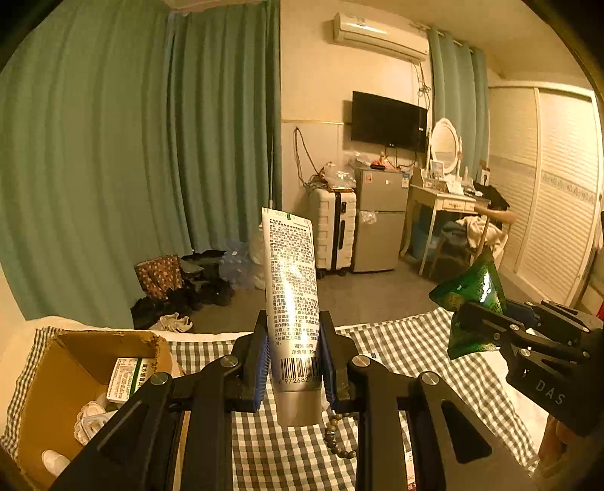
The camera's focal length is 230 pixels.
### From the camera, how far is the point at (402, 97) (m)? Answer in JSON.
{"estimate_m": 1.44}

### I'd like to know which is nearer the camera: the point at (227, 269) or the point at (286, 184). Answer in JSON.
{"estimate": "point at (227, 269)"}

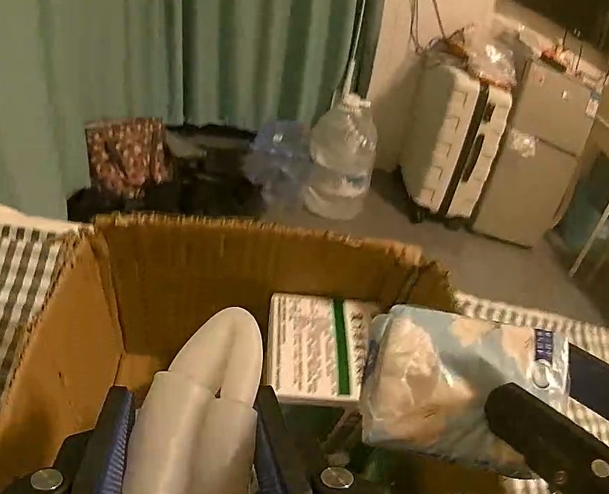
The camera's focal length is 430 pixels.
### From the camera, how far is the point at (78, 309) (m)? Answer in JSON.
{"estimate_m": 0.20}

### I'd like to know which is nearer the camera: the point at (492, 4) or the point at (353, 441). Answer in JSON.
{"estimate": "point at (353, 441)"}

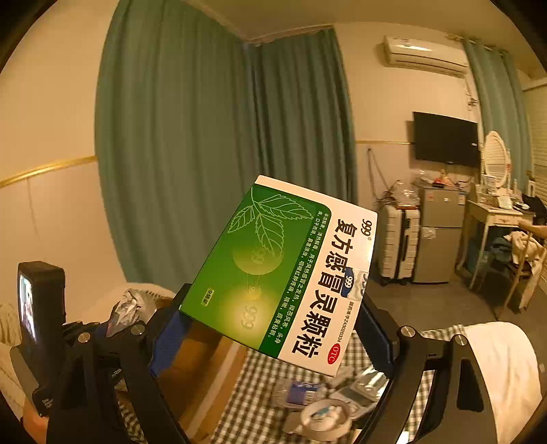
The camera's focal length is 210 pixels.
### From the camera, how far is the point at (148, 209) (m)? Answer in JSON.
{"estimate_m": 0.89}

